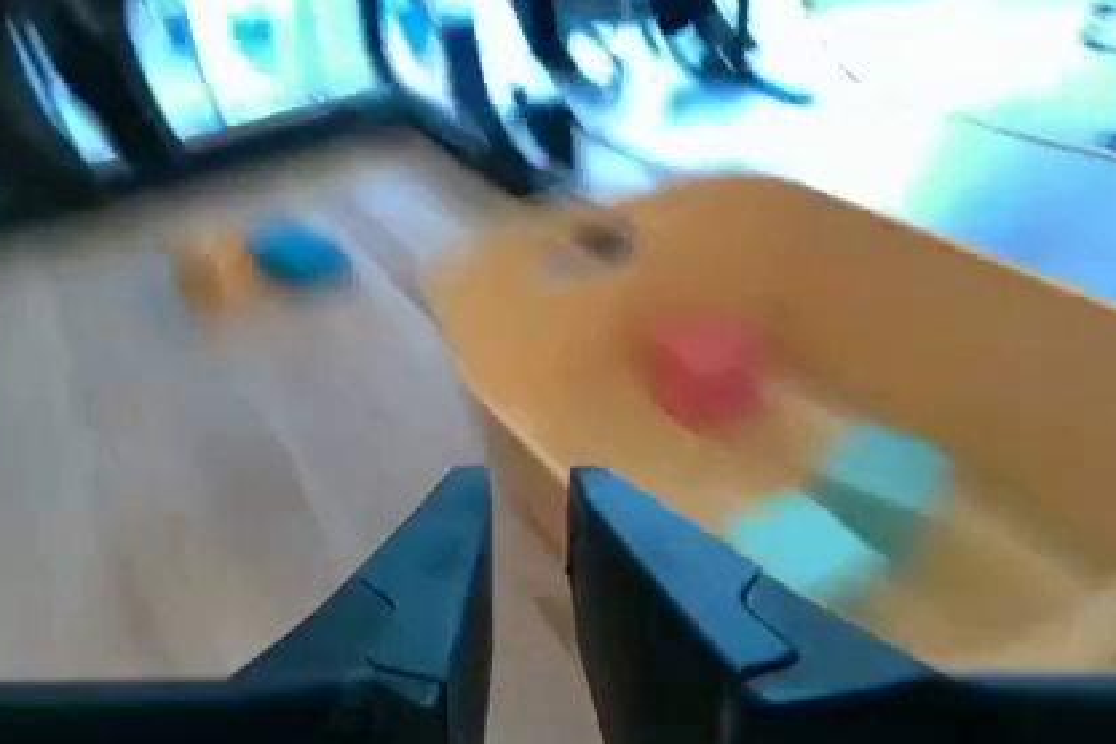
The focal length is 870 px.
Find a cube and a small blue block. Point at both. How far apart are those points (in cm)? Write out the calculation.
Cube: pixel (699, 351), depth ≈ 31.2 cm
Small blue block: pixel (301, 258), depth ≈ 44.1 cm
Difference across the image ≈ 17.3 cm
Depth difference = 44.1 - 31.2 = 12.9 cm
Distance = sqrt(difference across the image^2 + depth difference^2) = sqrt(17.3^2 + 12.9^2) = 21.6 cm
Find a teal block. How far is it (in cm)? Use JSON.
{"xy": [790, 533], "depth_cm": 23.4}
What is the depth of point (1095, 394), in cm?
22.0
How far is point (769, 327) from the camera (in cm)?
33.2
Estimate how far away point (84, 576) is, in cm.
28.8
